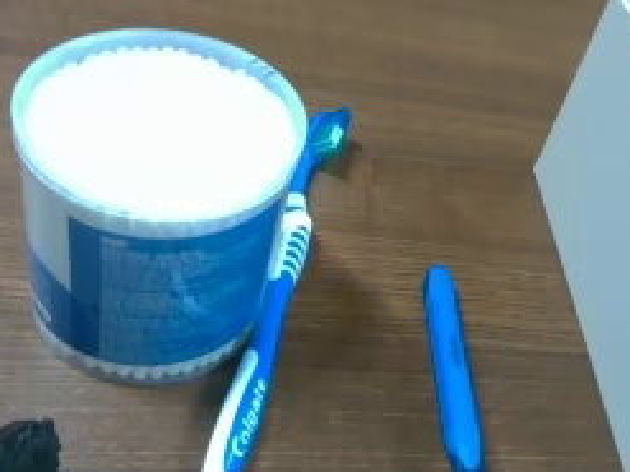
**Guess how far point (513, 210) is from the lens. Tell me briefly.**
Seen from the camera, point (513, 210) lies at a depth of 36.3 centimetres.

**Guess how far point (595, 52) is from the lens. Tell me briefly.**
Seen from the camera, point (595, 52) lies at a depth of 32.5 centimetres.

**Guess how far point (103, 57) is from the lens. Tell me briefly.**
Seen from the camera, point (103, 57) lies at a depth of 25.0 centimetres.

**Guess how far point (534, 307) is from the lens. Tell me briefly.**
Seen from the camera, point (534, 307) lies at a depth of 32.3 centimetres.

